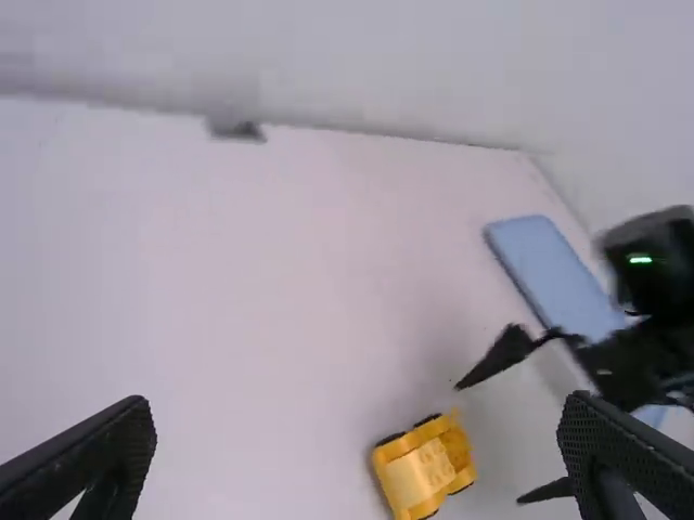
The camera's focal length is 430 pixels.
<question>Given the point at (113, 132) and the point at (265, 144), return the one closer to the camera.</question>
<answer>The point at (113, 132)</answer>
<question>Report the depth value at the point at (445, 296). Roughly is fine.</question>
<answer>50 centimeters</answer>
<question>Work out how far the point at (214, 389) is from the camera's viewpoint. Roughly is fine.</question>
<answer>29 centimeters</answer>
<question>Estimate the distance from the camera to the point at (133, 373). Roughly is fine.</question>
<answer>26 centimeters</answer>
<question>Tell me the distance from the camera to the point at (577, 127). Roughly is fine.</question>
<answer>91 centimeters</answer>
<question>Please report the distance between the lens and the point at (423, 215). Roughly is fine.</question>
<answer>56 centimeters</answer>
